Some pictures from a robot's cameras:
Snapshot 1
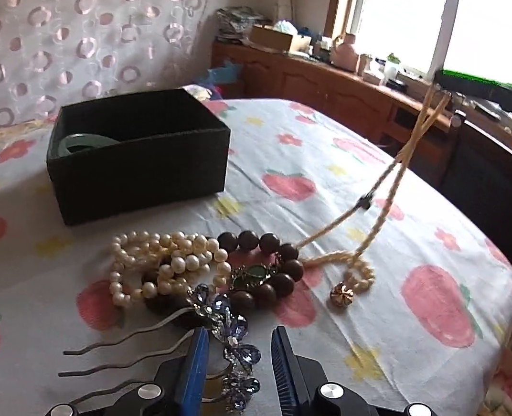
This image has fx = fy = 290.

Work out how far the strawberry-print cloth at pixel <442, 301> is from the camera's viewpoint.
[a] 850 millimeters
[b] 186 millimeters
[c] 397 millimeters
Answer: [b] 186 millimeters
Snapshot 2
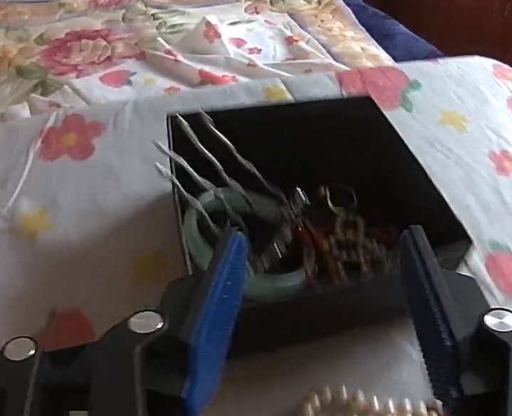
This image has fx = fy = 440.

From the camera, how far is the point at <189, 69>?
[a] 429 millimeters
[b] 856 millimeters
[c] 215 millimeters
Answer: [b] 856 millimeters
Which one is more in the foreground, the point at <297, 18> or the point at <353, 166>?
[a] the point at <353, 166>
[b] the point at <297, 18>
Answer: [a] the point at <353, 166>
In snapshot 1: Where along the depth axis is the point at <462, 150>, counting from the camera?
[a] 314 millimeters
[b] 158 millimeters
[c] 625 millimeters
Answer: [c] 625 millimeters
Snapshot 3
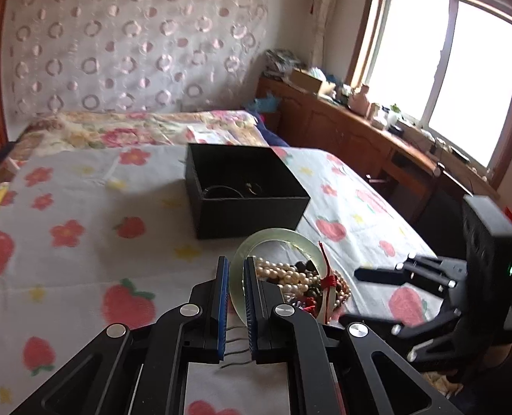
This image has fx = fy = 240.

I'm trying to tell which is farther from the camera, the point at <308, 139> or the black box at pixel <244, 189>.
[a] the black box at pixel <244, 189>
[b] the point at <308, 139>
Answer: [b] the point at <308, 139>
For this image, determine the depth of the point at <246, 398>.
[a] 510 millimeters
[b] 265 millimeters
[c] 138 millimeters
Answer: [c] 138 millimeters
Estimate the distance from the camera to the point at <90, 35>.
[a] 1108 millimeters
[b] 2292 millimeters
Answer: [a] 1108 millimeters
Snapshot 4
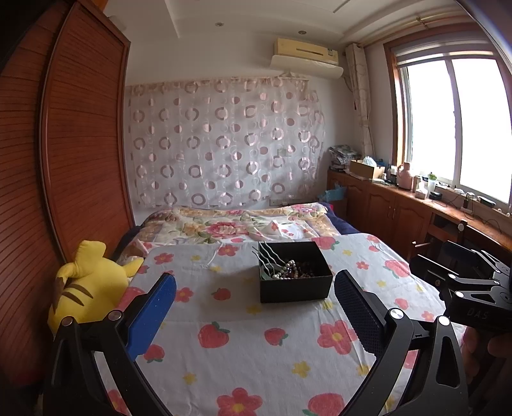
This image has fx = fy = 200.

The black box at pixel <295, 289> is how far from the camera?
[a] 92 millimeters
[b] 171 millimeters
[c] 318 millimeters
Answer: [c] 318 millimeters
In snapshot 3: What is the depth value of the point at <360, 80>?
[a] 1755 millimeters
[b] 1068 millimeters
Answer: [a] 1755 millimeters
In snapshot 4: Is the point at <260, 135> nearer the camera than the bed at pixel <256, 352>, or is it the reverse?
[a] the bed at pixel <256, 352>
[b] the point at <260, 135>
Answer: [a] the bed at pixel <256, 352>
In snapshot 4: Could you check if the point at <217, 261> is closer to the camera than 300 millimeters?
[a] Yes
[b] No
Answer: [b] No
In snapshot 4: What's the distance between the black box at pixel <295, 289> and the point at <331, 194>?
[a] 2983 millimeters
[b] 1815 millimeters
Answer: [b] 1815 millimeters
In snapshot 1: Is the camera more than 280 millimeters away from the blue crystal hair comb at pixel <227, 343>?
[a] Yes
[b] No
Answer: [b] No
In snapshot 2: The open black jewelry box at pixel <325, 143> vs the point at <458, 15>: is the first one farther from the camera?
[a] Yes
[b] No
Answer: [b] No
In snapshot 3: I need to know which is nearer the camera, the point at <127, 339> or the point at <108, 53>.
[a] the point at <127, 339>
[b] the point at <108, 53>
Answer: [a] the point at <127, 339>
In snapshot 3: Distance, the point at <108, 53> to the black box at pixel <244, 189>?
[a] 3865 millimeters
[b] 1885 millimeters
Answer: [b] 1885 millimeters
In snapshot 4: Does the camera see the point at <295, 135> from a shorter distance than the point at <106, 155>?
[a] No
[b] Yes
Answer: [a] No
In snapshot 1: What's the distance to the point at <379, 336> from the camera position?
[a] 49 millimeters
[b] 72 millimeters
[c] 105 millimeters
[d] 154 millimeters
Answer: [d] 154 millimeters
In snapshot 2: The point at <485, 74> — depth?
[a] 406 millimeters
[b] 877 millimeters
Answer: [a] 406 millimeters
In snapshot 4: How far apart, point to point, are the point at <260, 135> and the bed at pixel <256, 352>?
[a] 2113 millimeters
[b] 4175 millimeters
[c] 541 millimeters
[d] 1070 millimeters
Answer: [a] 2113 millimeters
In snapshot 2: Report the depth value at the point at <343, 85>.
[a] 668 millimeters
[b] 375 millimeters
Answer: [b] 375 millimeters
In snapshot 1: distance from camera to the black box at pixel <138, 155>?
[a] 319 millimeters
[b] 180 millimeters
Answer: [b] 180 millimeters
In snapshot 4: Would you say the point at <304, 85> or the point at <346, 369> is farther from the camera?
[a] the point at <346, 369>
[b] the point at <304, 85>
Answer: [b] the point at <304, 85>
